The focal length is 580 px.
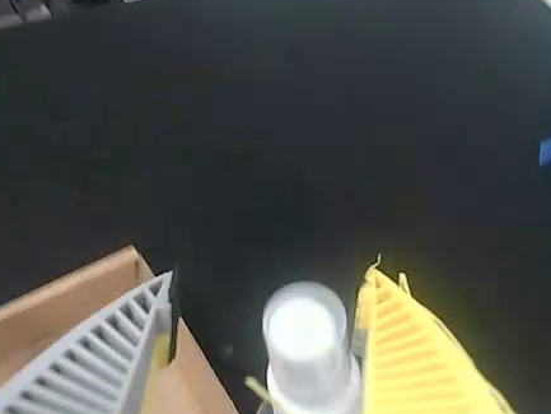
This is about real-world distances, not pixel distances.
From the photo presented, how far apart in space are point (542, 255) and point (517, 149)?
0.324 feet

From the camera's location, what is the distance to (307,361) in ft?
0.519

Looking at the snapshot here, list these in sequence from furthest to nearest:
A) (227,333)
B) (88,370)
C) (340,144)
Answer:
(340,144)
(227,333)
(88,370)

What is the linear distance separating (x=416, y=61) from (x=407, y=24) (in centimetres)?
4.8

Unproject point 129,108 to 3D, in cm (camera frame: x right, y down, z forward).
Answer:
(-11.4, -7.6, 44.1)

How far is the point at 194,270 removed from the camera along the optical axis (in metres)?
0.386

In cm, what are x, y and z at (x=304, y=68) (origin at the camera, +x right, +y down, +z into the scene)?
(2.6, -12.2, 50.4)

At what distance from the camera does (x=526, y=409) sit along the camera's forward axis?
394 millimetres

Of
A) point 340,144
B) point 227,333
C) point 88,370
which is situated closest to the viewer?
point 88,370

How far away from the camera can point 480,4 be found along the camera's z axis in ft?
1.974

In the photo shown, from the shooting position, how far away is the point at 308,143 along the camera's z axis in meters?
0.463

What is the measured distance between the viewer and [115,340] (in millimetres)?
101

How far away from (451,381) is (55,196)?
0.349 meters

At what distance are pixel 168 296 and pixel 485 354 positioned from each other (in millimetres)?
339

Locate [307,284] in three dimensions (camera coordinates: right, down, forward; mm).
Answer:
(22, 53, 400)

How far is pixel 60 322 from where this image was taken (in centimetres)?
35.0

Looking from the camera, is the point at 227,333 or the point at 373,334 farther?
the point at 227,333

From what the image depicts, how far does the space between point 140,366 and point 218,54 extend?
42.2 centimetres

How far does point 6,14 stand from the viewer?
1477 millimetres

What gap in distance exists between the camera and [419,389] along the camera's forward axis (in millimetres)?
92

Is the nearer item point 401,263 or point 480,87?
point 401,263

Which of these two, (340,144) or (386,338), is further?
(340,144)

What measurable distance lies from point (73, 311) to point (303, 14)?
0.342 metres
